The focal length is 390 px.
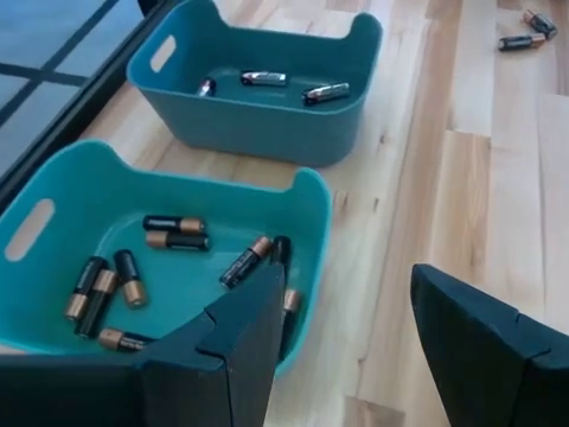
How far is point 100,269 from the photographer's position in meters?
0.31

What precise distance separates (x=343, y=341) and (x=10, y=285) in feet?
0.73

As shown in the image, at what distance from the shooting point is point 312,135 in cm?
31.4

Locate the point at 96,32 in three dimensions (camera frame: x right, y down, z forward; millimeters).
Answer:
(-926, -896, 1980)

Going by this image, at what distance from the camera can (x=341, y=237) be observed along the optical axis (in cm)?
31.6

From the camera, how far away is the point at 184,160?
1.248ft

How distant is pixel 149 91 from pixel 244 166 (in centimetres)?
10.2

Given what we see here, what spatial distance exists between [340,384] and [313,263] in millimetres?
88

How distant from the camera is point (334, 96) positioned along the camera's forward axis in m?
0.40

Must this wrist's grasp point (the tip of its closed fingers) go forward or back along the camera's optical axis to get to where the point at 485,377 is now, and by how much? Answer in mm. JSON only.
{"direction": "back", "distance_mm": 42}

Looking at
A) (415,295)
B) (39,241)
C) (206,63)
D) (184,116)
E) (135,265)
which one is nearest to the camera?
(415,295)

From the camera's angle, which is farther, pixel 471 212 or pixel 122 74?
pixel 122 74

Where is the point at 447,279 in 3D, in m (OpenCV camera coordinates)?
(0.040, 0.016, 0.090)

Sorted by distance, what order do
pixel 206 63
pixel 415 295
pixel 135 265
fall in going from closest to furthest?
pixel 415 295 < pixel 135 265 < pixel 206 63

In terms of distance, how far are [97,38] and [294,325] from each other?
2129 millimetres

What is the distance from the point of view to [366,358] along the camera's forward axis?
26.1 cm

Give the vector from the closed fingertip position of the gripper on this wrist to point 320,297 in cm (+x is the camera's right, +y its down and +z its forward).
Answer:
(0.9, 4.3, 18.2)

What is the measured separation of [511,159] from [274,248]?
0.24 metres

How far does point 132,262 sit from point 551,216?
347 millimetres

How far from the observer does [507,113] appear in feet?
1.23

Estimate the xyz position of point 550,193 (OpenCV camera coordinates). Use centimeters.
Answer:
(23.5, -1.7, 31.8)

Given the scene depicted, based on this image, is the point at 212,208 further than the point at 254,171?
No

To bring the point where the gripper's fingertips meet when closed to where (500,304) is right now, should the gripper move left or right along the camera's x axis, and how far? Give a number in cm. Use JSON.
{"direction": "right", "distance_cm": 2.6}

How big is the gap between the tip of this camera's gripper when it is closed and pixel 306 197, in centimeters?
16.6

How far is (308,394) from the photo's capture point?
25.3cm

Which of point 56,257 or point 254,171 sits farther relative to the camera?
point 254,171

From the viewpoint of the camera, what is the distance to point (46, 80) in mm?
1798
